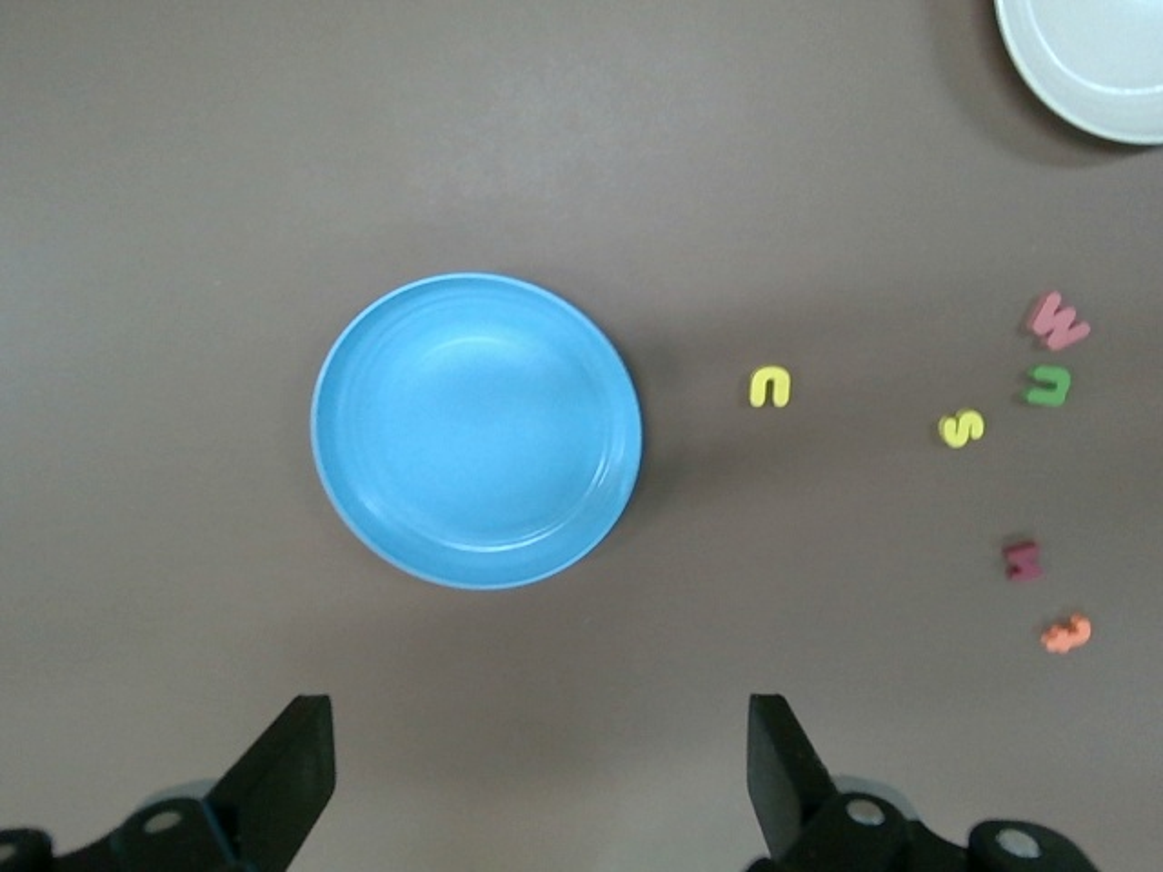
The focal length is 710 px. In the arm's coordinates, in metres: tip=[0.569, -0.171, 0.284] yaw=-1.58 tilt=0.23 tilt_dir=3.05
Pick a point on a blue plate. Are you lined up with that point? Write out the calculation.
Blue plate: pixel (478, 418)
Spot straight below the gripper: (577, 403)
Error right in the image ≈ -0.062 m
Error up in the image ≈ -0.010 m
Image right, in the arm's axes = (cos(yaw), sin(yaw)) = (cos(-1.58), sin(-1.58)) = (-0.009, -1.000)
Image up, in the arm's axes = (-sin(yaw), cos(yaw)) = (1.000, -0.009)
Move = error right × image right + error up × image up = -0.062 × (-0.009, -1.000) + (-0.010) × (1.000, -0.009) = (-0.009, 0.062) m
New position = tip + move = (0.569, -0.171) + (-0.009, 0.062) = (0.560, -0.109) m
Length of the move = √((-0.009)² + 0.062²) = 0.063 m
Lined up (within 0.02 m)? 0.063 ≥ 0.02, so no
